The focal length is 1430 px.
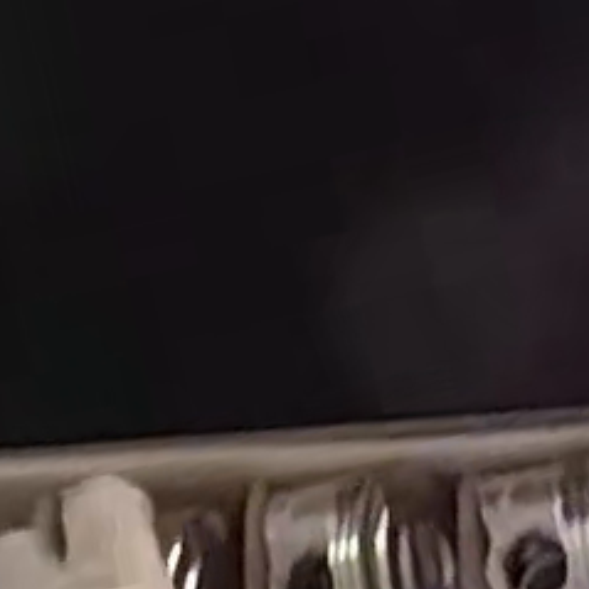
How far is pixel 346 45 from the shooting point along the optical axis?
0.935 meters

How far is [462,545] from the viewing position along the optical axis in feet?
1.715

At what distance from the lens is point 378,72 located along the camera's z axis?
3.066 feet

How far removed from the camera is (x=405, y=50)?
3.036ft

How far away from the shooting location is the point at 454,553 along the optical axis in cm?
52.1

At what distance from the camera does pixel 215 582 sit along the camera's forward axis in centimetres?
52.9

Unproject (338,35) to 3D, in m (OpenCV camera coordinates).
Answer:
(0.028, -0.167, 0.935)

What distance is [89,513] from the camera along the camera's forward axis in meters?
0.476

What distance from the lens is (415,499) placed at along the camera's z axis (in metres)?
0.528

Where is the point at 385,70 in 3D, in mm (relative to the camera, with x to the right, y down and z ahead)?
(59, -144, 932)

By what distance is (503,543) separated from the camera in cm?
48.4
